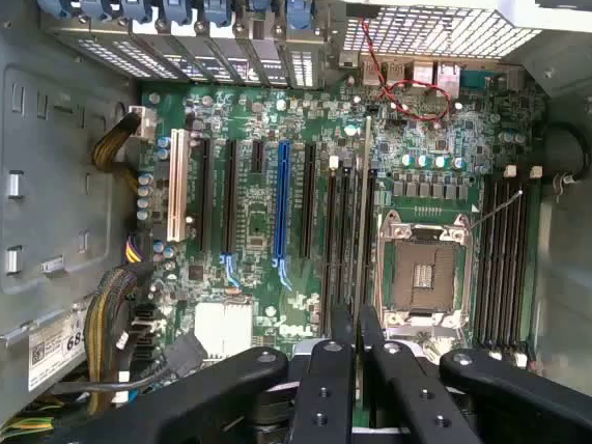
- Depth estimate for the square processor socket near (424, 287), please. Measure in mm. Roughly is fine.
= 327
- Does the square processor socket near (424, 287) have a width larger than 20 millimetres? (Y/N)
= Y.
